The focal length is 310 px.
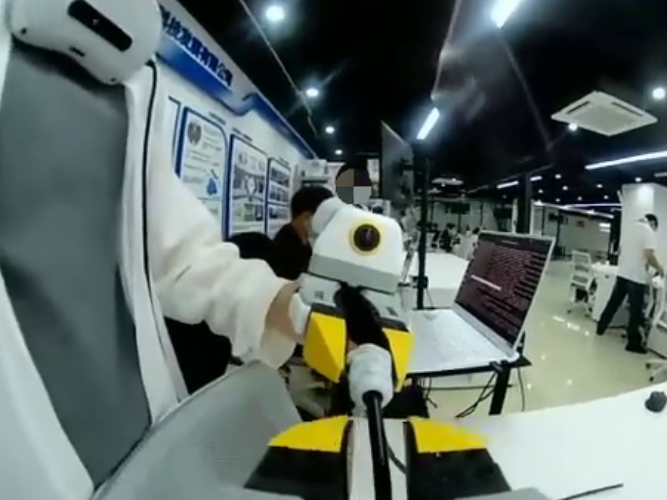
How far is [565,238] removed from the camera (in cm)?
454.2

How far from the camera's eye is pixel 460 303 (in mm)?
787

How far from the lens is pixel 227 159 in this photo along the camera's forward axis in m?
2.42

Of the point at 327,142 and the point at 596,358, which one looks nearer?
the point at 596,358

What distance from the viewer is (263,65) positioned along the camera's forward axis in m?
2.69

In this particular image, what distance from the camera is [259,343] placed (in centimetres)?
34.2

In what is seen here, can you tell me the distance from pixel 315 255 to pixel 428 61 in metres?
3.19

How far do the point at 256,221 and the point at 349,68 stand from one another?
6.224 ft

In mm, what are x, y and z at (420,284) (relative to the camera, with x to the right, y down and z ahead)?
(442, 175, 1535)

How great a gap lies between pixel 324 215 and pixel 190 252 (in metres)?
0.19

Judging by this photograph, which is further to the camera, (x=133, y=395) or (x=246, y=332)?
(x=246, y=332)

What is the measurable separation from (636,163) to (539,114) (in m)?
5.69

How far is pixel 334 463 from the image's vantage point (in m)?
0.07

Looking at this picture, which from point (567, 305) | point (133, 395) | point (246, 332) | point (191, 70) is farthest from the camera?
point (567, 305)

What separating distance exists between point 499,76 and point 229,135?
2.41 metres

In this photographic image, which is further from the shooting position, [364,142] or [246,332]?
[364,142]

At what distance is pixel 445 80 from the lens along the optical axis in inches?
27.32

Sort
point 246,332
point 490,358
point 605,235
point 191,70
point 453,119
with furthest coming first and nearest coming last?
point 605,235
point 191,70
point 453,119
point 490,358
point 246,332

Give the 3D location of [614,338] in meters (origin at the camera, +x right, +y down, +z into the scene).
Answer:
(3.195, 0.948, 2.382)

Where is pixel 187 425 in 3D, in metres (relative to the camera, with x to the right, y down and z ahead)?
(-0.148, 0.160, 0.241)

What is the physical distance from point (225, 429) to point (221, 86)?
97.93 inches

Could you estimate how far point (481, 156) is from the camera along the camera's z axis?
0.64 m

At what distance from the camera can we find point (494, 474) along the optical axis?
58mm
